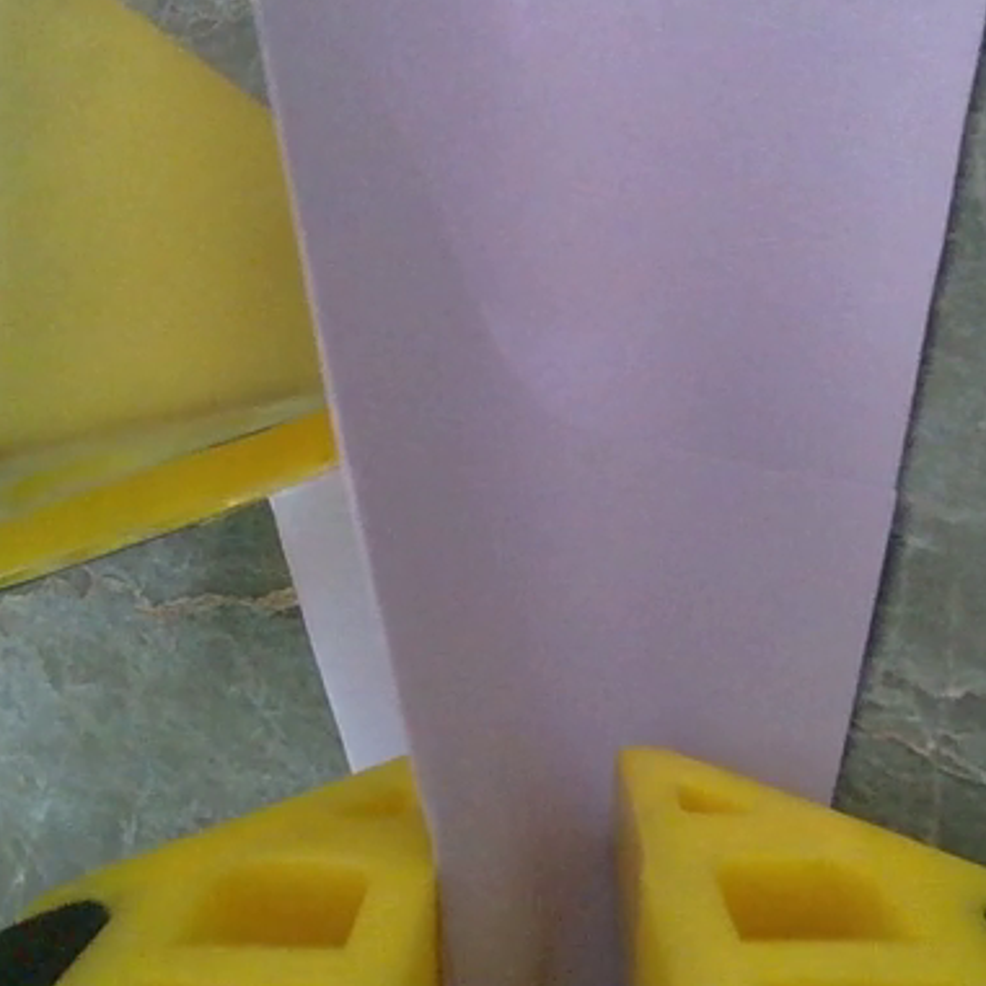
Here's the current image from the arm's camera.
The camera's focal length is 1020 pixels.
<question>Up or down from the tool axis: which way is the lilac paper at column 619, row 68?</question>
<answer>You'd move up.</answer>
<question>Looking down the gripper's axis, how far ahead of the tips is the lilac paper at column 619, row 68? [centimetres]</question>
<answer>It's 6.0 cm.</answer>
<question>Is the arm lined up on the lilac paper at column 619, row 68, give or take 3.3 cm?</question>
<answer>No</answer>
